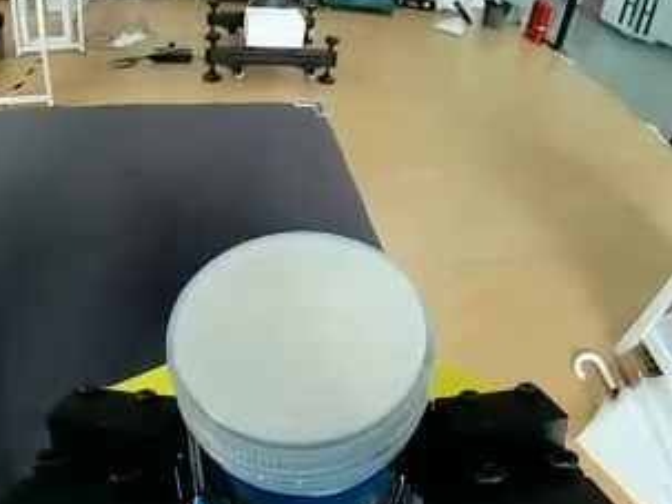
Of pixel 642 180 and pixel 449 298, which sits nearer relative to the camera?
pixel 449 298

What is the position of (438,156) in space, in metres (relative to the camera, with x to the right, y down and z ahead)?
(0.451, -0.414, 2.006)

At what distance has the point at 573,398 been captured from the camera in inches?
47.44

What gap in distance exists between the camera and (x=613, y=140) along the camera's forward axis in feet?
7.967

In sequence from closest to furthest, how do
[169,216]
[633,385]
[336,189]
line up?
1. [169,216]
2. [336,189]
3. [633,385]

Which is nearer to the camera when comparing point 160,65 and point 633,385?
point 633,385

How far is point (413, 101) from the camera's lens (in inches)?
92.41

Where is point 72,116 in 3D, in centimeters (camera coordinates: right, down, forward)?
(-31.9, -15.4, 48.4)

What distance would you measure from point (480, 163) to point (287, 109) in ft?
5.360

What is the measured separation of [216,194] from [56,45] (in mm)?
2659

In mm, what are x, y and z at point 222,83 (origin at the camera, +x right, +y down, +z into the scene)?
(-572, -839, 2207)

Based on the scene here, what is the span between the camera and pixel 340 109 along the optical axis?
2170mm

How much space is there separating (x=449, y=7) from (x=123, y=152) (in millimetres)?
4125

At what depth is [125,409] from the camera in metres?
0.080

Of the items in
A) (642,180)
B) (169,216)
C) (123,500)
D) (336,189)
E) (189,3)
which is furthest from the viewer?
(189,3)

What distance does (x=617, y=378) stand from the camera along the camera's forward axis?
4.106 feet

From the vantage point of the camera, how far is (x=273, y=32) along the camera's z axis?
2.177m

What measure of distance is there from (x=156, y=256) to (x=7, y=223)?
0.156m

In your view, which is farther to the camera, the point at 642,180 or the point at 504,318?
the point at 642,180

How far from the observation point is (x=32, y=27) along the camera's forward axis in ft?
7.111

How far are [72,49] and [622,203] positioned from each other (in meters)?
3.133

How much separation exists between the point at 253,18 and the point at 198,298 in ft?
7.809

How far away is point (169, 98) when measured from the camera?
204.1 centimetres
